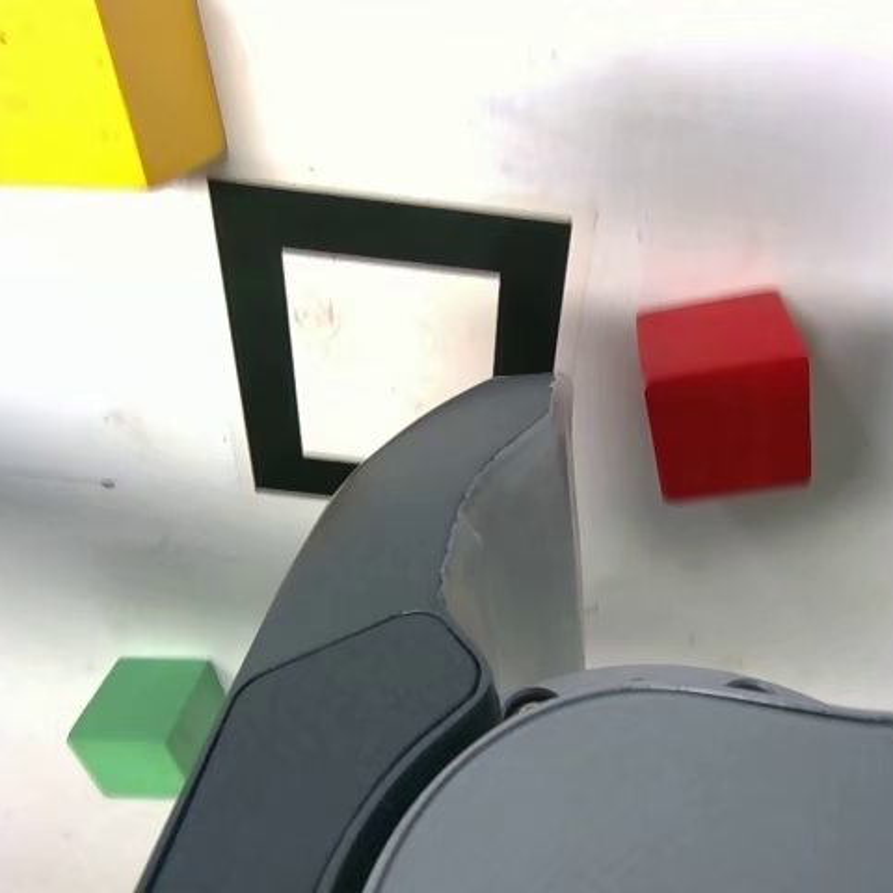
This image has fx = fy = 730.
Taking image rows numbered from the bottom, is the row of the green cube at 140,735 minus the row of the yellow cube at 90,92 positive or negative?
A) negative
B) positive
Answer:
A
Passing an item from the spot of the small matte red cube at 726,376 to the spot of the yellow cube at 90,92, which image direction does it move: left or right?
A) left
B) right
Answer:
A
If the green cube at 140,735 started tipping sideways toward the small matte red cube at 726,376, which side of the green cube at 140,735, left or right as the camera sees it, would need a brace?
A) left
B) right
Answer:
B
With only the camera's flash as light, would the green cube at 140,735 receive more flash light than the yellow cube at 90,92?
A) yes
B) no
Answer:
B
To centre the green cube at 140,735 in the next shot, should the wrist yaw right or left?
A) right
B) left
Answer:
B
With sorted(objs, key=lambda o: o.x), would the yellow cube at 90,92 appear before or after a detection at the image's centre column?
A) after
B) before
Answer:
B
